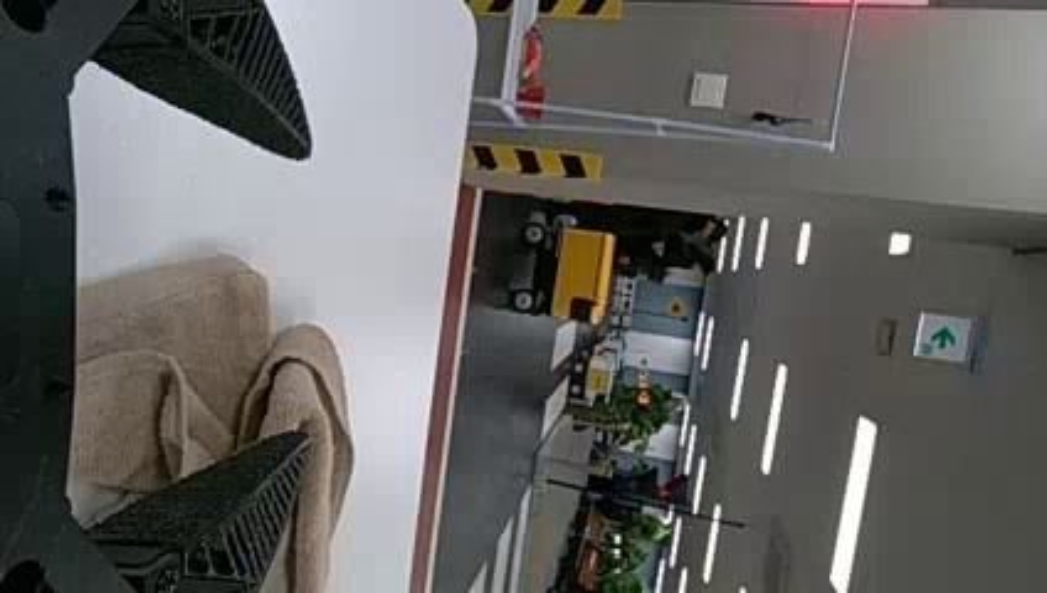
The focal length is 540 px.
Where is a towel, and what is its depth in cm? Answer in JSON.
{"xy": [154, 428], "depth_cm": 30.8}
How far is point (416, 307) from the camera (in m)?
0.618
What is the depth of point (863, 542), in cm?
348.3
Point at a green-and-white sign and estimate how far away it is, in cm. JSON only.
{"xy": [944, 332], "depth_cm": 267.1}
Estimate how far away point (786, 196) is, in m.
2.071
